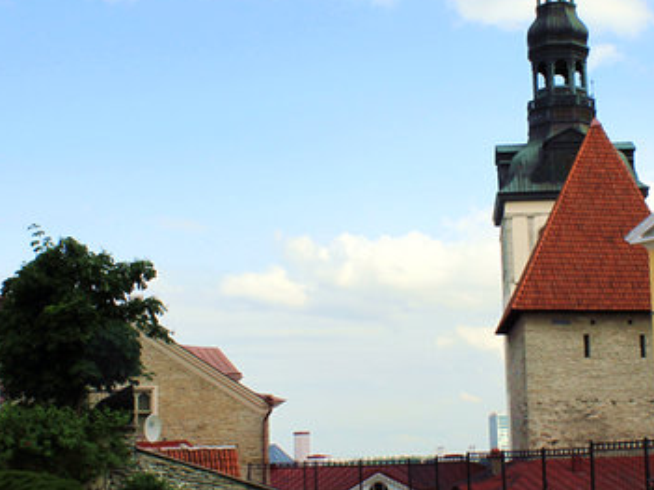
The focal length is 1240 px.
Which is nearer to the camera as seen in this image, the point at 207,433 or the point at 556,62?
the point at 207,433

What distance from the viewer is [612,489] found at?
32.2 meters

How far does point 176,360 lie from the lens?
171ft

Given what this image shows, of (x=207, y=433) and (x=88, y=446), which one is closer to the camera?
(x=88, y=446)

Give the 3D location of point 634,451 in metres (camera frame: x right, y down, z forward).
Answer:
(10.40, 7.00, 41.16)

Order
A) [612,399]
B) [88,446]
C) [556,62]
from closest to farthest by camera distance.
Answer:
[88,446], [612,399], [556,62]

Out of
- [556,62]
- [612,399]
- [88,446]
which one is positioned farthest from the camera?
[556,62]

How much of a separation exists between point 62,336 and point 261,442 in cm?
2219

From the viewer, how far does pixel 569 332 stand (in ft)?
157

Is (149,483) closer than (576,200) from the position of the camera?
Yes

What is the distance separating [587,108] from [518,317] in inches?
1260

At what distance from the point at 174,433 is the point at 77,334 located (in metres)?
20.7

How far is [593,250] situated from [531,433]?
781 cm

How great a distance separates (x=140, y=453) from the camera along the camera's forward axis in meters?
33.6

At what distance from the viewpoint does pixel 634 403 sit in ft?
156

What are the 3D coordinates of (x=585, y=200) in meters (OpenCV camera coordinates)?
(10.93, -1.89, 51.52)

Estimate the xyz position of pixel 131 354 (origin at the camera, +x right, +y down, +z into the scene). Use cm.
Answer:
(-511, 289, 3300)

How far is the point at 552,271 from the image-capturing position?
1911 inches

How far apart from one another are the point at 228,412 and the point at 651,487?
3076cm

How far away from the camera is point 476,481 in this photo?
4142cm

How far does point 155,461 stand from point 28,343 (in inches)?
189

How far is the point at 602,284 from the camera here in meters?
48.5

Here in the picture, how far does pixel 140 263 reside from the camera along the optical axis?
32393mm
